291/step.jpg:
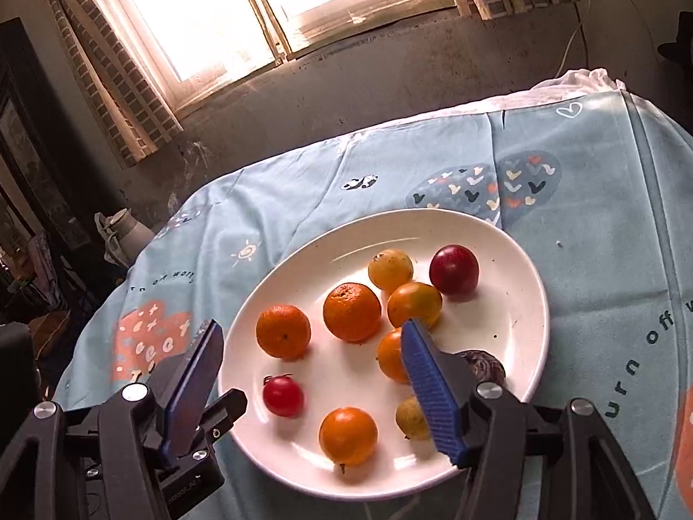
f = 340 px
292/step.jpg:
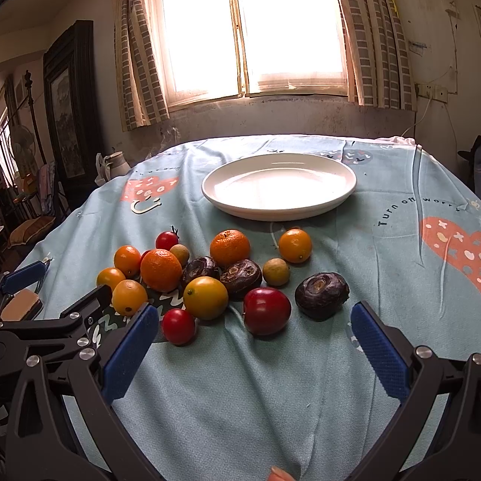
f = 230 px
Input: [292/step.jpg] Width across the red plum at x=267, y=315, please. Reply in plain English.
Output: The width of the red plum at x=267, y=315 is 0.037 m.
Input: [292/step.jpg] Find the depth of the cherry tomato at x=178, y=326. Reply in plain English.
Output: Measured from the camera, the cherry tomato at x=178, y=326 is 0.171 m away.
